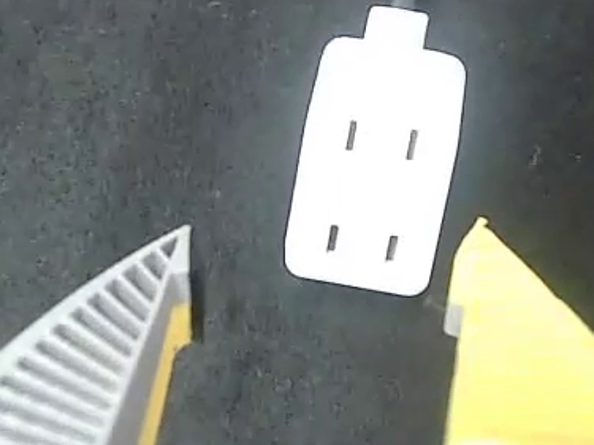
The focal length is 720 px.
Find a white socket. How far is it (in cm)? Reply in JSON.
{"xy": [379, 155], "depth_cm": 13.9}
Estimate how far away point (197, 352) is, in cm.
16.5
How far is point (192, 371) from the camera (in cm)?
16.5
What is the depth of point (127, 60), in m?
0.157
